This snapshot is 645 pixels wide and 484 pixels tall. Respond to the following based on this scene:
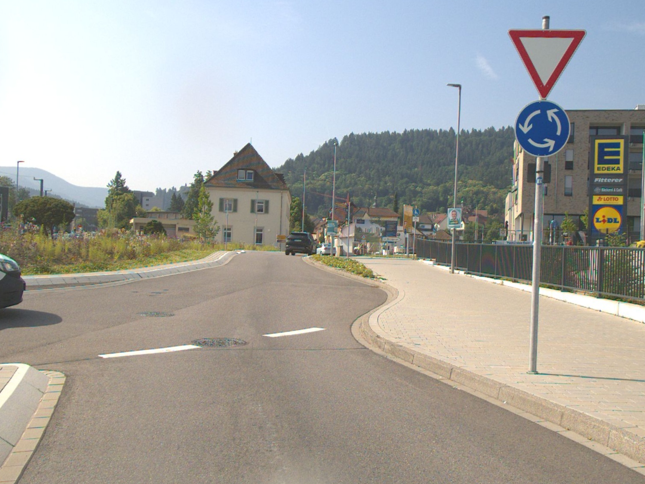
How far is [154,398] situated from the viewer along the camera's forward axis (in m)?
6.42

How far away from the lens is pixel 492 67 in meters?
7.62

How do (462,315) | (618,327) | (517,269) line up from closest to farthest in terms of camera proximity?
1. (618,327)
2. (462,315)
3. (517,269)

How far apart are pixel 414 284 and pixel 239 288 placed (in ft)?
19.6

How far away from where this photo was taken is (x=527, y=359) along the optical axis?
818 cm

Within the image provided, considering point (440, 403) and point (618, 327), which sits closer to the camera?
point (440, 403)

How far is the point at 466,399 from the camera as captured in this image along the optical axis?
21.6 feet

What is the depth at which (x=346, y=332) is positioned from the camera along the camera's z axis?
36.7 ft

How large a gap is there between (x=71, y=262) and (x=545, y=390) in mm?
18032

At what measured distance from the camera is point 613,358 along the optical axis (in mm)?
8449

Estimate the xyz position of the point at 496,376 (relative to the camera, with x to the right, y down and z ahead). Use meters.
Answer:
(1.81, 1.33, 7.22)

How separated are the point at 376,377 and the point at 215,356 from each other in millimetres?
2185

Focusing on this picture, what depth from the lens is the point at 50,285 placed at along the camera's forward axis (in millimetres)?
16173

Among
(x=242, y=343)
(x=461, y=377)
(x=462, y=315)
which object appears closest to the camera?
(x=461, y=377)

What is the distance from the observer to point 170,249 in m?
34.4

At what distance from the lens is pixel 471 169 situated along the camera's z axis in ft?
25.8

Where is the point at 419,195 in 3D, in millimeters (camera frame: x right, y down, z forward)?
(6163, -2832, 44337)

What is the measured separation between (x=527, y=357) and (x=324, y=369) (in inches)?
94.2

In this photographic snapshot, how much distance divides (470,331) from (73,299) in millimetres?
8114

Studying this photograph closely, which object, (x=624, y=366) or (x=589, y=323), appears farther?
(x=589, y=323)

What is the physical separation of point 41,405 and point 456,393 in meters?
3.94

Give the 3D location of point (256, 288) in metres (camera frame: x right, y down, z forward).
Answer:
(-1.74, 1.15, 18.26)

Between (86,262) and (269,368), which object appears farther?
(86,262)
